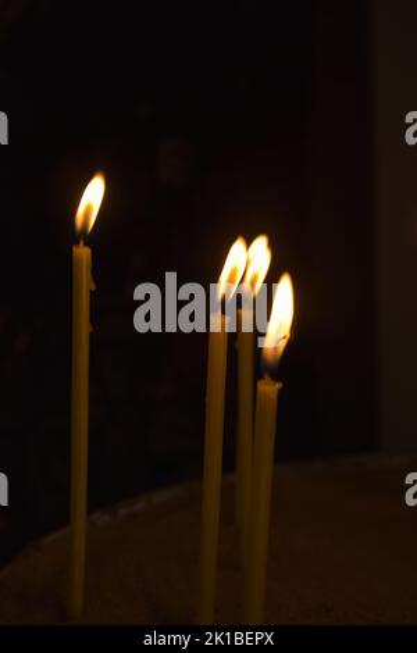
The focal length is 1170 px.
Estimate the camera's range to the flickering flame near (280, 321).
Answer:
38.3 cm
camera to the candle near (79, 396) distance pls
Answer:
43.5 cm
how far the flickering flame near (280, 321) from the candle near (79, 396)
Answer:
9.3 cm
